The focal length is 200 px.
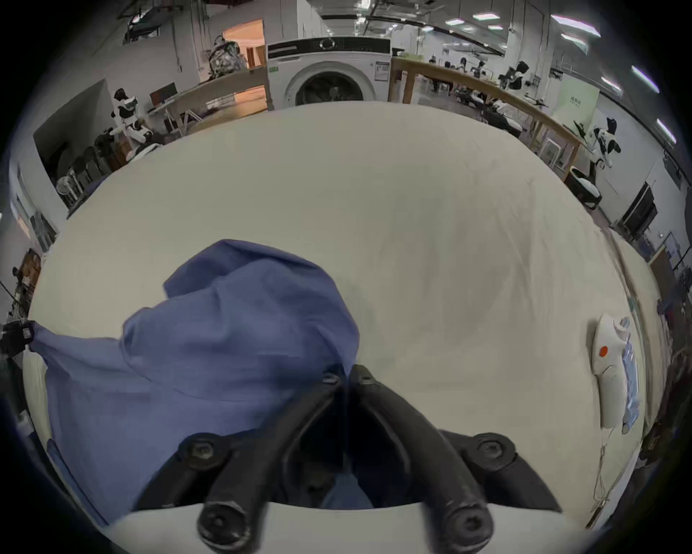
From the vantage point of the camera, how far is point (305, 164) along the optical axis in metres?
0.232

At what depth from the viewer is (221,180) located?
0.745 ft

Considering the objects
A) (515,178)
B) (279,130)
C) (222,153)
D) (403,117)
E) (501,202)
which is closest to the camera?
(501,202)

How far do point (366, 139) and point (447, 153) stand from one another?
13.2 centimetres

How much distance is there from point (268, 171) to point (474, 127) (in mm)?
555

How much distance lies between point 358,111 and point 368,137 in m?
0.191

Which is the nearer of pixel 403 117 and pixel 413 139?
pixel 413 139

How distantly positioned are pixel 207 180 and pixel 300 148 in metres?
0.145

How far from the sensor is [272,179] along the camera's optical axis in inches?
8.50

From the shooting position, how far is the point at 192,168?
10.46 inches

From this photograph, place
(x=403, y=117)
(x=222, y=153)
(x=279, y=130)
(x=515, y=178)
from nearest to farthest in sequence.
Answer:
(x=515, y=178), (x=222, y=153), (x=279, y=130), (x=403, y=117)

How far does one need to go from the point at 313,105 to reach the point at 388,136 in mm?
333

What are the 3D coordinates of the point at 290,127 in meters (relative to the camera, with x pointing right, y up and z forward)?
(-0.109, 0.294, 0.323)

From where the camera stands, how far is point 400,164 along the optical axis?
23.1 centimetres

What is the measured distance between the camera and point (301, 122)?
0.338 metres

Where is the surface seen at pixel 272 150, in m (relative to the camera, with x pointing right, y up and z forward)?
(-0.113, 0.193, 0.262)

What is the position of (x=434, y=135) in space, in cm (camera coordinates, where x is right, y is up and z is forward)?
(16.6, 26.6, 30.3)

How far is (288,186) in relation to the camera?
0.207 metres

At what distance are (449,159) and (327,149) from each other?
18.2cm

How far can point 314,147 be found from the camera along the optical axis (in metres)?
0.260

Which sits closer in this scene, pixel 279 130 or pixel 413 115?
pixel 279 130

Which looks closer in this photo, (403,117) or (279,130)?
(279,130)

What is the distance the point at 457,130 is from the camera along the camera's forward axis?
1.129 ft
